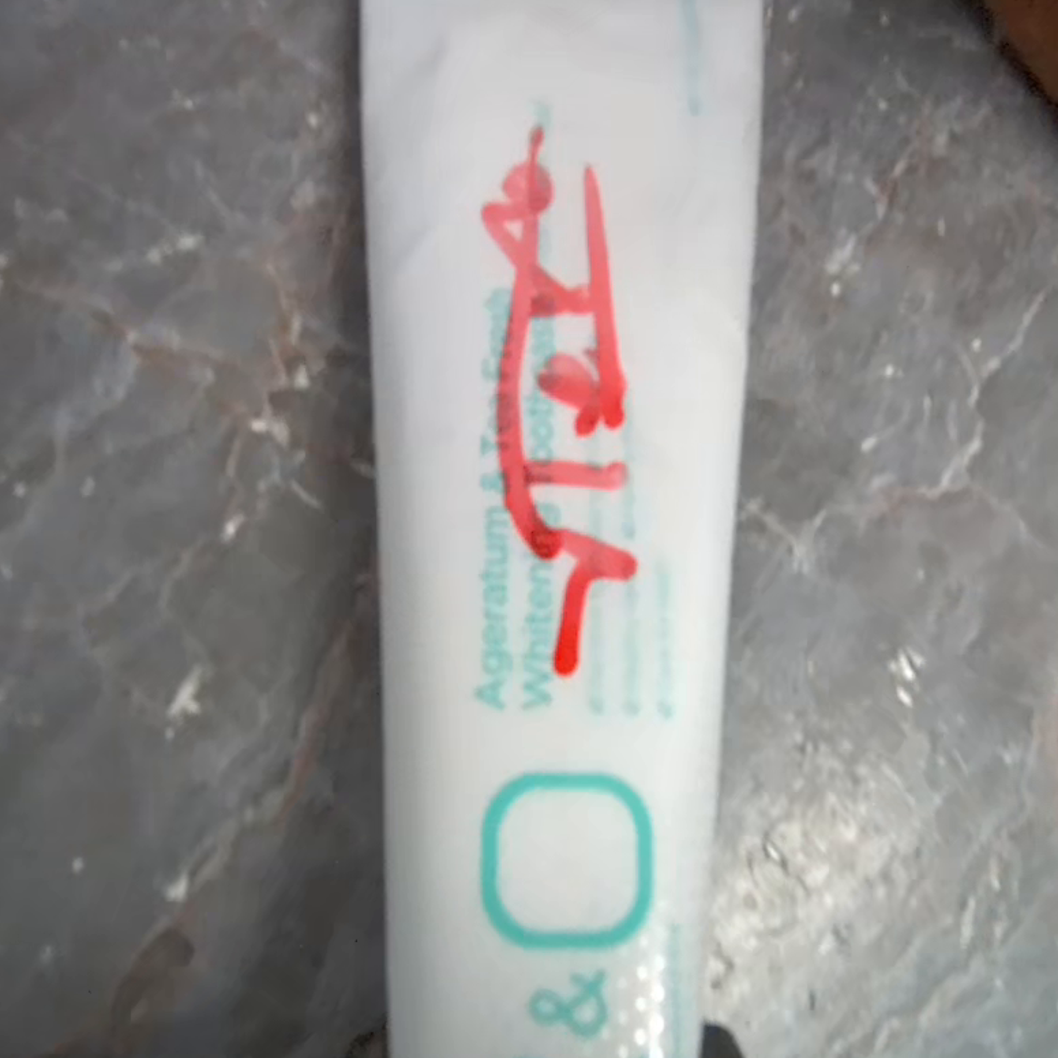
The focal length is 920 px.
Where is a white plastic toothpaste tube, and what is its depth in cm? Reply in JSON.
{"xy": [555, 30], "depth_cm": 10.4}
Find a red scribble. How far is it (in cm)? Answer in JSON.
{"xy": [582, 382], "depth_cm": 9.2}
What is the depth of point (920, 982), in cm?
11.6
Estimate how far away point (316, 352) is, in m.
0.11
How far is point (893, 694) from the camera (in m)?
0.12
